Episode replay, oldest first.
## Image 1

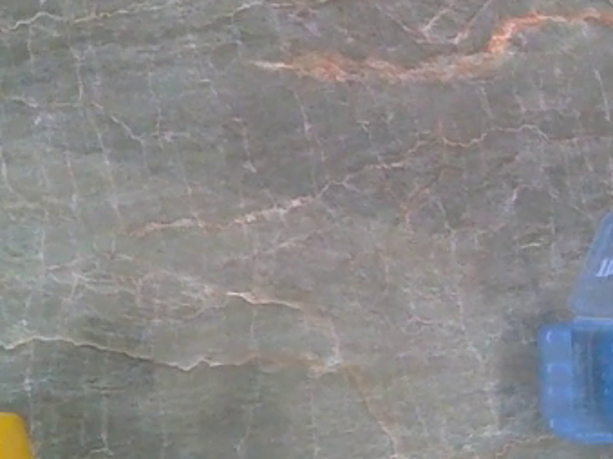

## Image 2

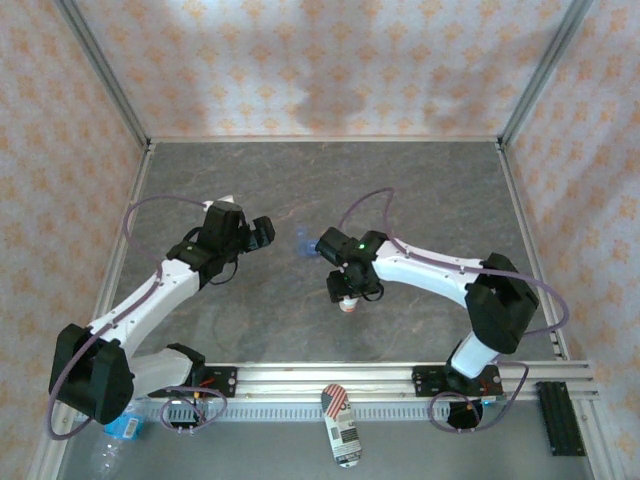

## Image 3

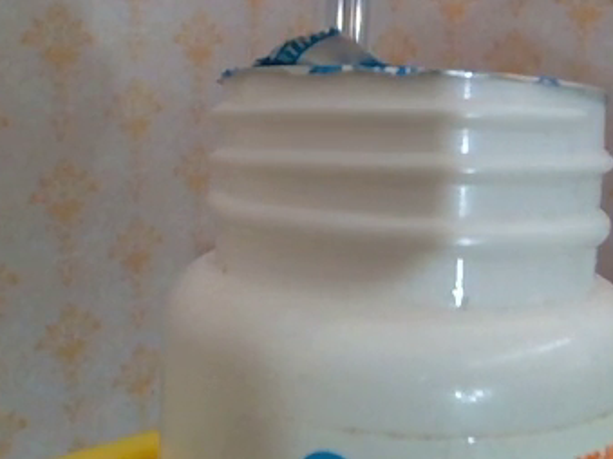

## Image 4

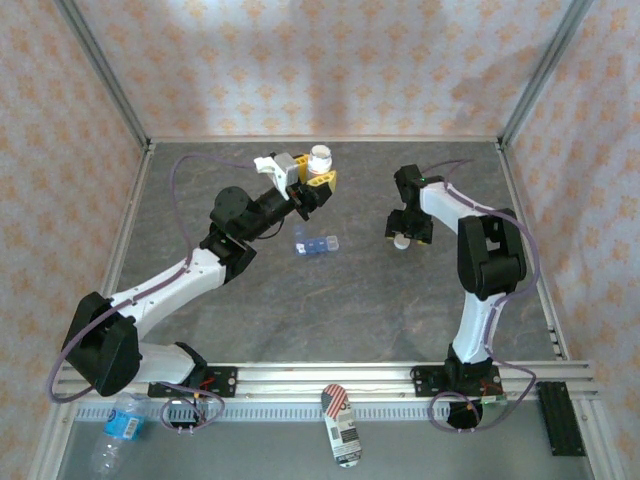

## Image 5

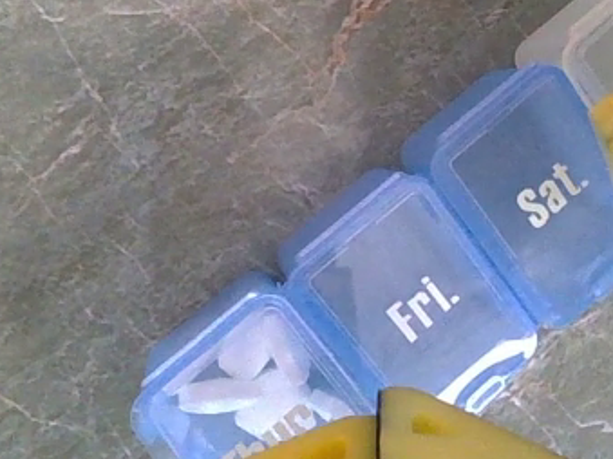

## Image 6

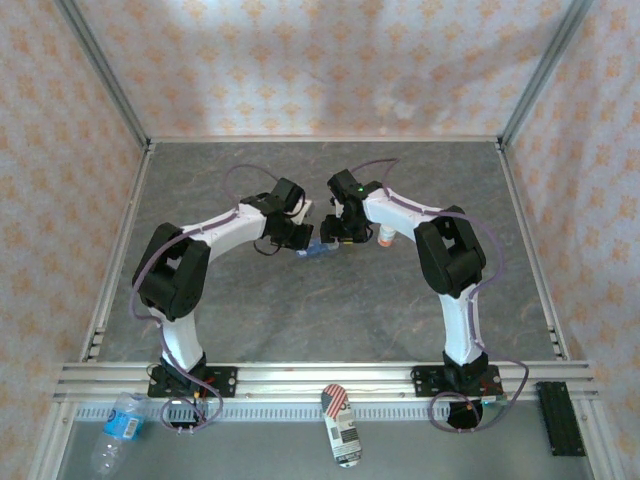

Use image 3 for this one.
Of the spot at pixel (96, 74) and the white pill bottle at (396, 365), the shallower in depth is the white pill bottle at (396, 365).
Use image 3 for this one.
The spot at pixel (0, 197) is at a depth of 0.55 metres.
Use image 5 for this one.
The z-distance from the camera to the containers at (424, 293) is 0.11 metres.
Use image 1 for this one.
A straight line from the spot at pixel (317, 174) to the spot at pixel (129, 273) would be 0.07 metres long.
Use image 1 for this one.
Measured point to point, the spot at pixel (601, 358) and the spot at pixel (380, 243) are 0.08 metres apart.
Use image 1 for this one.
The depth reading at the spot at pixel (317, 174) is 0.24 metres.
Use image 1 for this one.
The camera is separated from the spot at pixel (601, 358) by 0.24 metres.
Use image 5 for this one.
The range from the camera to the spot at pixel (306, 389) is 0.12 metres.
